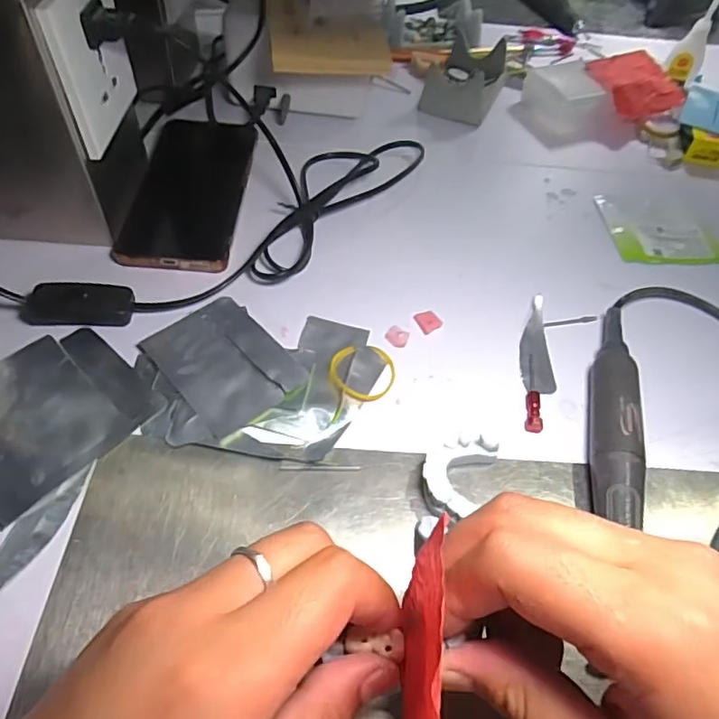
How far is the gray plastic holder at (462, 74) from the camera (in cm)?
55.3
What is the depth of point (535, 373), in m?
0.35
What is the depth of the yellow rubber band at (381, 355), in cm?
34.2
